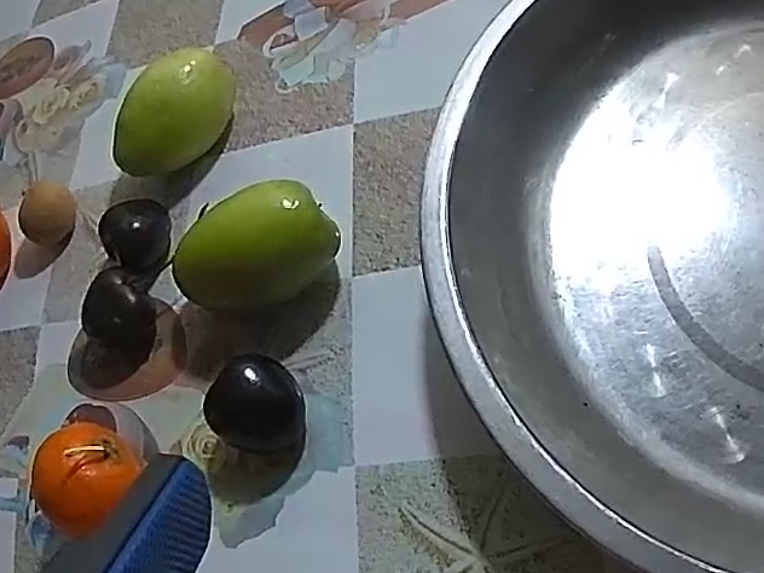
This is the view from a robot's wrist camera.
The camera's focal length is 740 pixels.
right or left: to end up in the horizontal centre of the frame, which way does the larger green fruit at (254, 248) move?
right

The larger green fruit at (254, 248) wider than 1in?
yes

